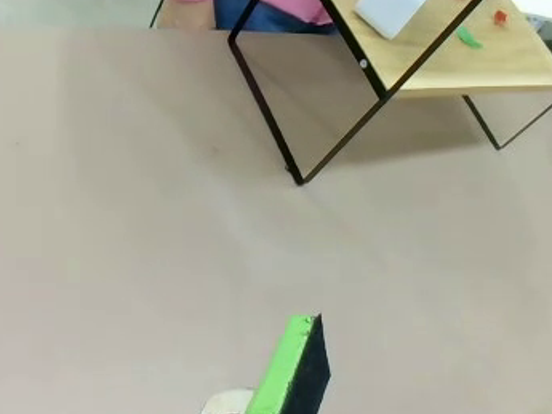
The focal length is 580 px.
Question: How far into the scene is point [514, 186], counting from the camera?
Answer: 919 millimeters

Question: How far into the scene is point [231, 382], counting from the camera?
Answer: 516 millimeters

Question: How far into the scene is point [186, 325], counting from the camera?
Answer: 524 millimeters

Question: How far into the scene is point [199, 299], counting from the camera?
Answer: 545 millimeters

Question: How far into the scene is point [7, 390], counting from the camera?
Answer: 389 millimeters

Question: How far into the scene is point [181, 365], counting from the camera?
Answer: 501 millimeters

